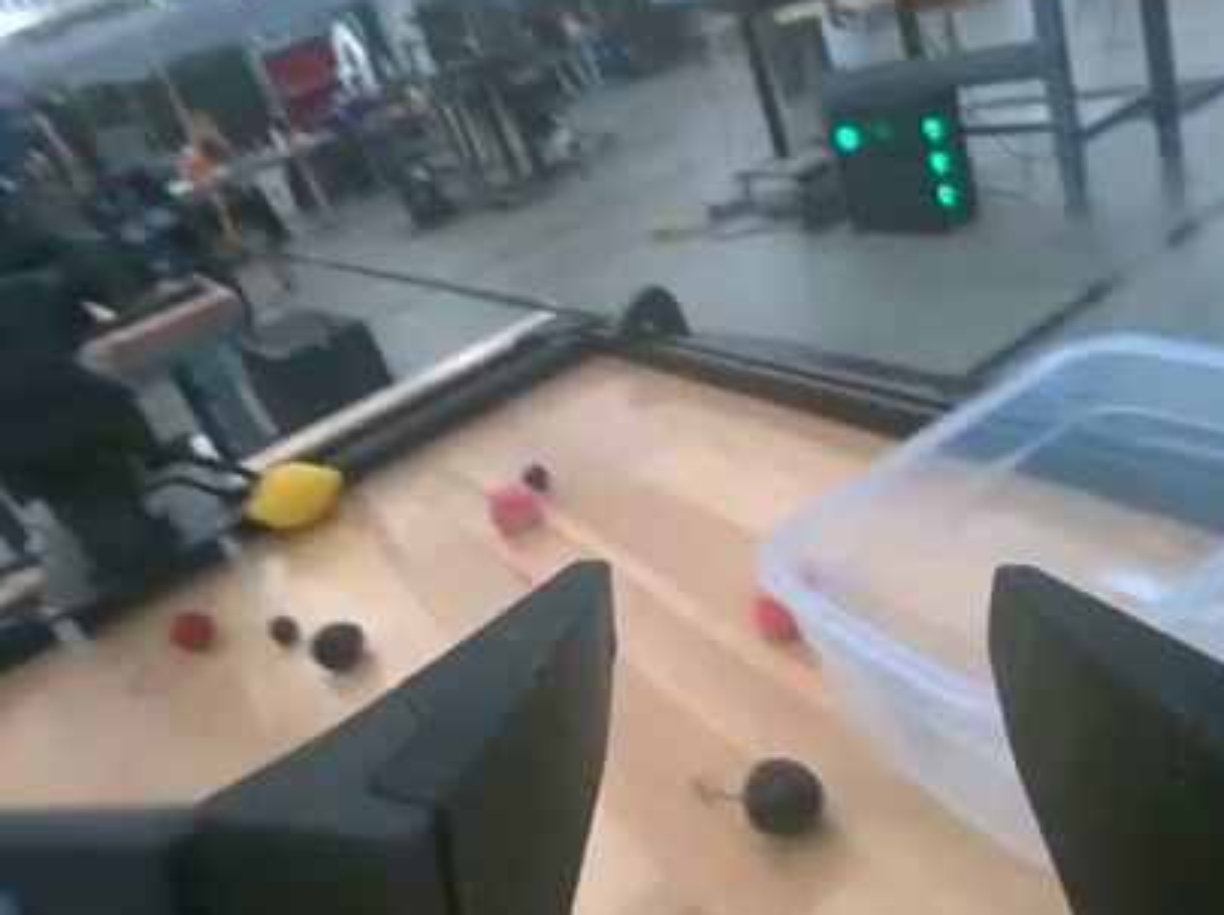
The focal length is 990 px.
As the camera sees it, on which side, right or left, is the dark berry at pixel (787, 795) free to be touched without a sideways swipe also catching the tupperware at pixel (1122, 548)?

left

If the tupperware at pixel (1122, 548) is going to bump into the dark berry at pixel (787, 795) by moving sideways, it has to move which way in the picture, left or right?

left

